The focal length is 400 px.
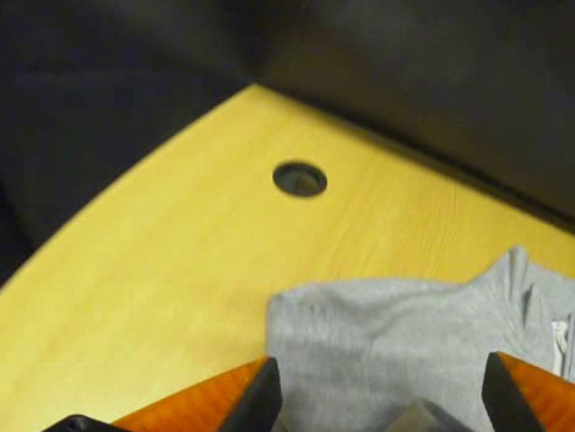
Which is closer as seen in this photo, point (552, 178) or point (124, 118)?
point (552, 178)

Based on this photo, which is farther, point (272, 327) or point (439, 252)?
point (439, 252)

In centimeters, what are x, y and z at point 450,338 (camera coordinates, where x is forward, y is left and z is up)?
(25.9, -11.5, -10.5)

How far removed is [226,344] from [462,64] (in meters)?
0.32

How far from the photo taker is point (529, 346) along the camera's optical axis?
25.4cm

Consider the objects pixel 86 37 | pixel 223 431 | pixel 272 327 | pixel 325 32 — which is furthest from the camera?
pixel 86 37

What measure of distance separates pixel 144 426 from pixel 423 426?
7.31 inches

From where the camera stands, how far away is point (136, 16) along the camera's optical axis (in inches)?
14.27

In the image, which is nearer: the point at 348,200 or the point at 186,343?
the point at 186,343

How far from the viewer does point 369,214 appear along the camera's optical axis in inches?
14.16

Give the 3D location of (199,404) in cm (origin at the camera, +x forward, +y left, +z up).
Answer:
(11.3, 3.2, -6.8)

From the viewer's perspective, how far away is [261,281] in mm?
292

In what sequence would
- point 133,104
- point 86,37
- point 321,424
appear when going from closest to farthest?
point 321,424
point 86,37
point 133,104

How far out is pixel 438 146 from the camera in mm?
378

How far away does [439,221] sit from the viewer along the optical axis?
365mm

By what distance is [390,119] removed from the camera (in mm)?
376

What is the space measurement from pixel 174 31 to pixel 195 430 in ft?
1.37

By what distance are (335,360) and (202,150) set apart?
0.859 feet

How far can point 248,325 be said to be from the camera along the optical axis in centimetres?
26.5

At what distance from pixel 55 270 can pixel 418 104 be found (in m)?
0.36

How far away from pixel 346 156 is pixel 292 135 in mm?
66

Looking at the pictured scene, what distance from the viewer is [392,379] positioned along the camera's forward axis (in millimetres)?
235

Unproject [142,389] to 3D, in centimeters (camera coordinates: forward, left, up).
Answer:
(22.2, 10.1, -12.5)
